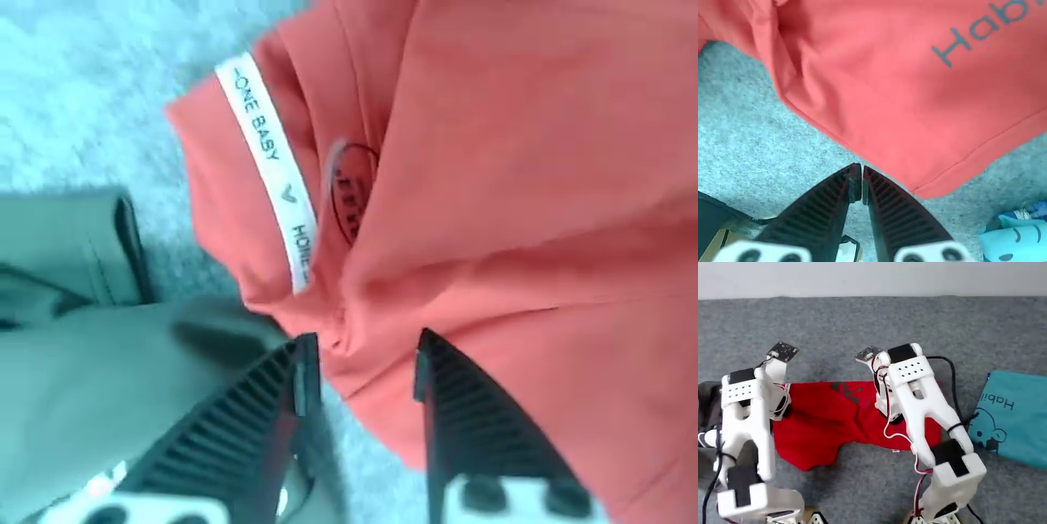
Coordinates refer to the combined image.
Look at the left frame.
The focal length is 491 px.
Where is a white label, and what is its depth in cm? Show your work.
Position in the image: (267, 165)
Edges: (235, 57), (310, 270)
Apparent span = sqrt((310 - 235)^2 + (270 - 57)^2) = 226 px
Actual span ≈ 6.0 cm
Distance = focal length * actual span / apparent span = 491 * 6.0 / 226 = 13.0 cm
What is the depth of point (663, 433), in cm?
17.3
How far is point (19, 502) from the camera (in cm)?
15.8
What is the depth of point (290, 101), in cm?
13.3
